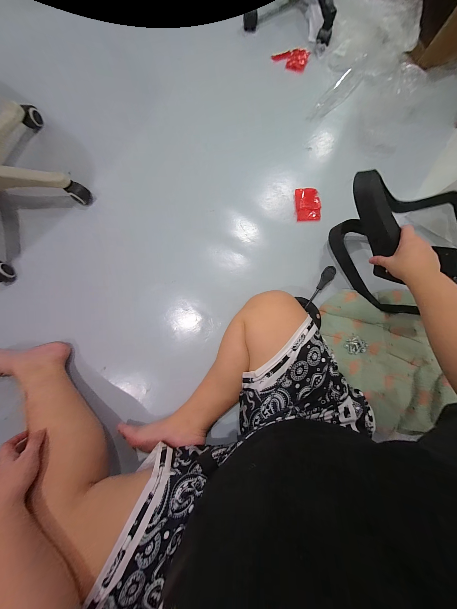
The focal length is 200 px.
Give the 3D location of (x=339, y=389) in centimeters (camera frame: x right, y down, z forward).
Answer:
(21.0, 16.0, 37.1)

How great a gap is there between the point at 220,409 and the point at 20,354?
488mm

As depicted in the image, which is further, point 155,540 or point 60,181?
point 60,181

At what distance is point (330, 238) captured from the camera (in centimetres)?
54.3

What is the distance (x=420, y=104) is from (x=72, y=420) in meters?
1.37

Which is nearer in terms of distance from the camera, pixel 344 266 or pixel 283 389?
pixel 283 389

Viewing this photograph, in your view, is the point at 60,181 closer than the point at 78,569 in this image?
No

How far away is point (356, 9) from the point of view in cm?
64.8

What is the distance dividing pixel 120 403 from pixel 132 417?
1.91 inches

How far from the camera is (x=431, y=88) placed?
2.073 feet

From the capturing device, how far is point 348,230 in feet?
1.81

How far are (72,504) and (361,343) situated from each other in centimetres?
68.2

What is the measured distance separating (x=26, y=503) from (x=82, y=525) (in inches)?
3.58

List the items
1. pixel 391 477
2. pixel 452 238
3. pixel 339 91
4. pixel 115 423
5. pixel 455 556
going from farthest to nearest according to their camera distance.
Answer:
1. pixel 339 91
2. pixel 452 238
3. pixel 115 423
4. pixel 391 477
5. pixel 455 556

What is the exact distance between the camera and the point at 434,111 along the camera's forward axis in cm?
65.1

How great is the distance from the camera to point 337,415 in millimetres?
349

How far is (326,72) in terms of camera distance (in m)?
0.71

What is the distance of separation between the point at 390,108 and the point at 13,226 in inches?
50.38

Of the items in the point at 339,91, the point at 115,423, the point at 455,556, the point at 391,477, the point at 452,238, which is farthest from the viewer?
the point at 339,91

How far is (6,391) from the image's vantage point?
0.53 metres

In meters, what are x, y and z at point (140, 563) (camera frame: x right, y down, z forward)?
(-0.127, 0.375, 0.283)

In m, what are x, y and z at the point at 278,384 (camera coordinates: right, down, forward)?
(0.092, 0.147, 0.357)

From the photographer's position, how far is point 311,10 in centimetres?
73.0
